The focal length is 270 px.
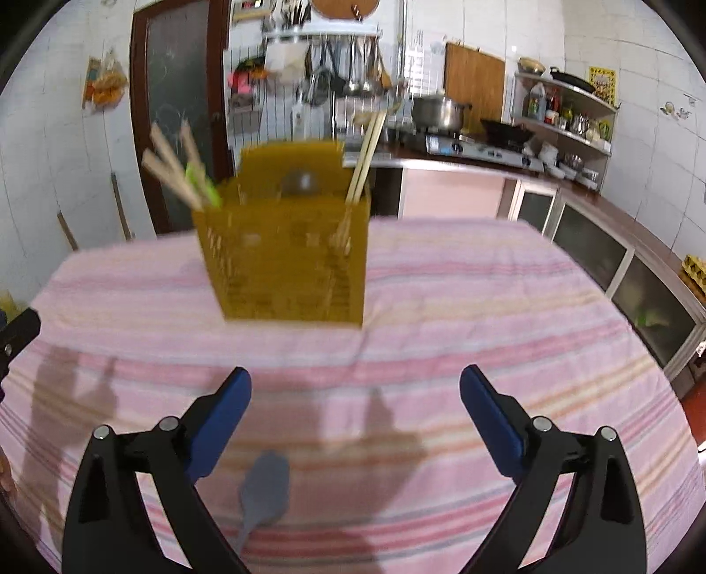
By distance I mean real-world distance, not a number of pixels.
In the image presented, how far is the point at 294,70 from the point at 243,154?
117.9 centimetres

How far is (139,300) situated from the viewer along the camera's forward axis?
0.903 feet

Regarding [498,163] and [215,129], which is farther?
[215,129]

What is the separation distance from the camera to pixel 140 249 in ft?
1.224

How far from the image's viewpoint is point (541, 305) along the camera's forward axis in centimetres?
28.6

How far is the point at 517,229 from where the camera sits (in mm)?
448

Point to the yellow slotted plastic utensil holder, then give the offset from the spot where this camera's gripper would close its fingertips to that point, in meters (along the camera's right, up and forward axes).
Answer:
(287, 264), offset (-0.057, 0.058, 0.096)

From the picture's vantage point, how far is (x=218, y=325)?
258 mm

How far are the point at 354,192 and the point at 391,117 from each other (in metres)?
1.329

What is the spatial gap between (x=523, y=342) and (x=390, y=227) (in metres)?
0.263

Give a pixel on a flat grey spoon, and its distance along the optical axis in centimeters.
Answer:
(265, 490), 13.6 centimeters

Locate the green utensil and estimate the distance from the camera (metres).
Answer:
(203,183), 0.192 metres

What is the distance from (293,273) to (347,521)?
19.9cm

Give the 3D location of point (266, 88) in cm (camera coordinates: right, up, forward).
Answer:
(-45.1, 103.8, 106.7)

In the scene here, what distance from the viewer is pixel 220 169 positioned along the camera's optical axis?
51.91 inches

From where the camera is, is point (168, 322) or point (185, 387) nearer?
point (185, 387)

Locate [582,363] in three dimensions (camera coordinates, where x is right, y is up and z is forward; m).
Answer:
(0.250, -0.080, 0.210)

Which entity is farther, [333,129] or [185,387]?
[333,129]

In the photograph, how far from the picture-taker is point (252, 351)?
23.5 cm

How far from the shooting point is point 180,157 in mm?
1210
